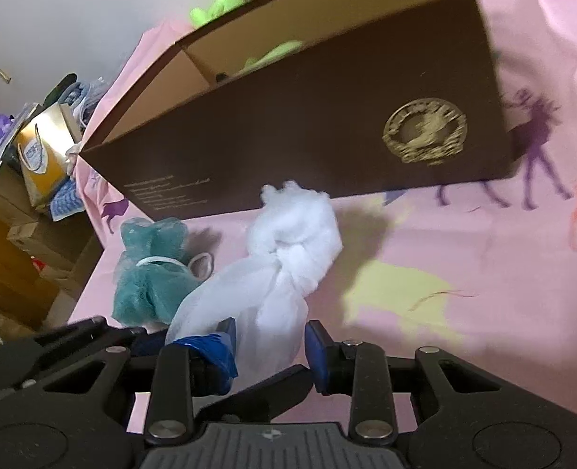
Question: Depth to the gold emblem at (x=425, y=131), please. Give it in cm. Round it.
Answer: 17 cm.

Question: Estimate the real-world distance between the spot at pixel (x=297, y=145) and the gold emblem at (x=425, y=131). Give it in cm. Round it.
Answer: 7 cm.

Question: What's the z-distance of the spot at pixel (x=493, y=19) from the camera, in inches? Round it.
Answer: 11 in.

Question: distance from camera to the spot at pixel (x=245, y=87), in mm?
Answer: 162 mm.

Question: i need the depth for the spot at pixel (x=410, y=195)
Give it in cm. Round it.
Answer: 21 cm.

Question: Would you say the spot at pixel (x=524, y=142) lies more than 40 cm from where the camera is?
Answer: No.

